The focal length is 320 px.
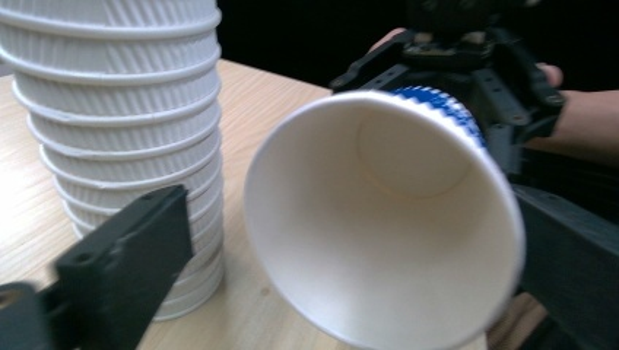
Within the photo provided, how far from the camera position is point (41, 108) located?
11.3cm

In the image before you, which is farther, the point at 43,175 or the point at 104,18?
the point at 43,175

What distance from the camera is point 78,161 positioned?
4.89 inches

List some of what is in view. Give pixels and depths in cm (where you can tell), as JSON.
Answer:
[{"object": "paper cup", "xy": [383, 219]}, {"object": "wooden table", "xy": [270, 110], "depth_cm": 45.5}]

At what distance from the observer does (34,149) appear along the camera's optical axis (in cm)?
30.5

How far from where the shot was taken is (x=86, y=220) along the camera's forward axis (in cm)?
14.4

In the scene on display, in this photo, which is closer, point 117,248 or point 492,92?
point 117,248

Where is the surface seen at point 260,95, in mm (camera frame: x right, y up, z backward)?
(-76, 124, -491)

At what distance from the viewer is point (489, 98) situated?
0.155 meters

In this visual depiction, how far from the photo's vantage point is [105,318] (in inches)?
2.48

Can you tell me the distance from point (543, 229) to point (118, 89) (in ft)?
0.430

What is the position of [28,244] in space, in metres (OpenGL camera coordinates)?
(-0.198, -0.049, -0.222)

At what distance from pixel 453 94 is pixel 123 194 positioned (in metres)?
0.179

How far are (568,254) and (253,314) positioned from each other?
18.5cm

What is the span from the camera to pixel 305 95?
52.3cm

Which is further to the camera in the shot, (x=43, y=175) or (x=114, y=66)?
(x=43, y=175)

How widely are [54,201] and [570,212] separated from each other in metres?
0.324

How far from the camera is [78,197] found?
13.6 centimetres
